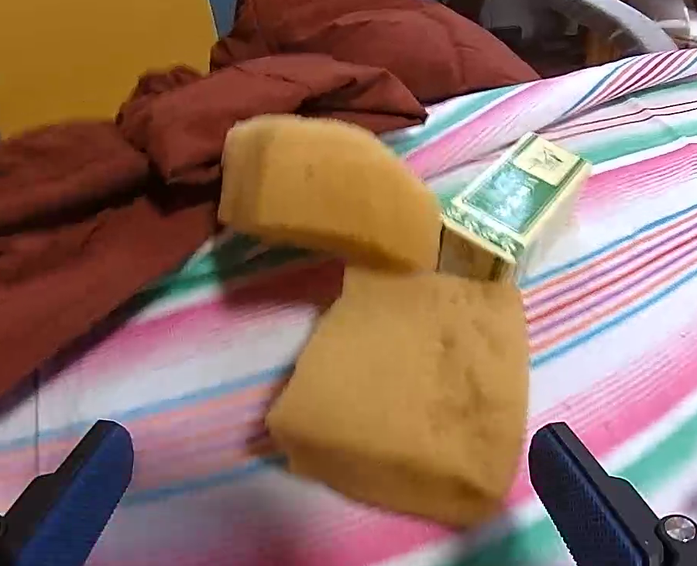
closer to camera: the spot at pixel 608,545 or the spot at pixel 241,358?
Closer: the spot at pixel 608,545
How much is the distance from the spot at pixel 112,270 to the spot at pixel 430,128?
It comes to 0.164 m.
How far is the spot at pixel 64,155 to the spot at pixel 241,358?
0.119 m
